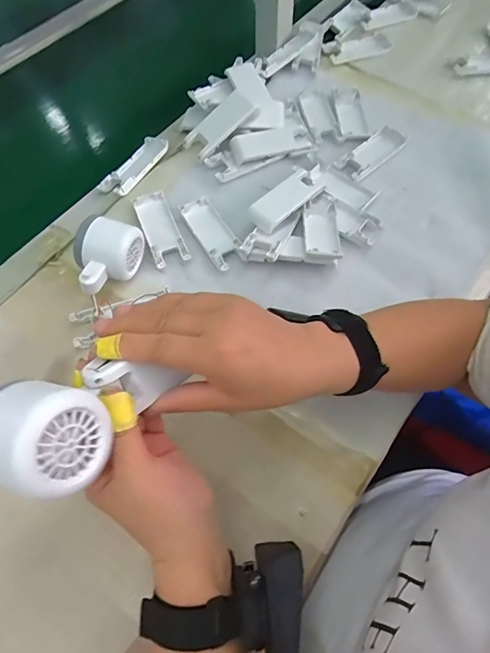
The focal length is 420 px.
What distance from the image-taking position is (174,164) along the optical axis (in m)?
0.532

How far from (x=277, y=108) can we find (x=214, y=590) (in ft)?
1.734

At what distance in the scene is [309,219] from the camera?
0.476 meters

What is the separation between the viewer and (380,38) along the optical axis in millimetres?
610

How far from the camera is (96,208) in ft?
1.645

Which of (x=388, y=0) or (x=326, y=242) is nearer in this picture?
(x=326, y=242)

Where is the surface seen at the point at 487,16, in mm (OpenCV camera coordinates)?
(348, -446, 601)

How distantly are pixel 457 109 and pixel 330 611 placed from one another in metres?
0.648

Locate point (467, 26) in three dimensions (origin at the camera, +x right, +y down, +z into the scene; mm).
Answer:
(327, -440, 613)

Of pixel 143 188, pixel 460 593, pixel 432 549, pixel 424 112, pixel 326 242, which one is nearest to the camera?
pixel 460 593

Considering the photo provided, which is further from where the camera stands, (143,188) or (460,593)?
(143,188)

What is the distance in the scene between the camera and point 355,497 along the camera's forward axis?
36.6 cm

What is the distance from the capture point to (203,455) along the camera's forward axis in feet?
1.331

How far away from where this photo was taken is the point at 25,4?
2.669 ft

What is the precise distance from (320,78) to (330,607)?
62.8 cm

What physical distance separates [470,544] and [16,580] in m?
0.340

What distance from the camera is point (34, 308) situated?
1.464 ft

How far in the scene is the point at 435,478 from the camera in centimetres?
45.9

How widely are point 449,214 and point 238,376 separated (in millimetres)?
380

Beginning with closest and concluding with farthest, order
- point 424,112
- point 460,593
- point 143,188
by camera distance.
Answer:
point 460,593
point 143,188
point 424,112

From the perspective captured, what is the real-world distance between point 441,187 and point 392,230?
9.8 centimetres

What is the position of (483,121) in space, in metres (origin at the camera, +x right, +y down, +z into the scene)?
(0.304, -0.263, 0.535)

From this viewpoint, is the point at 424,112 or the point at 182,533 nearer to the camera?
the point at 182,533
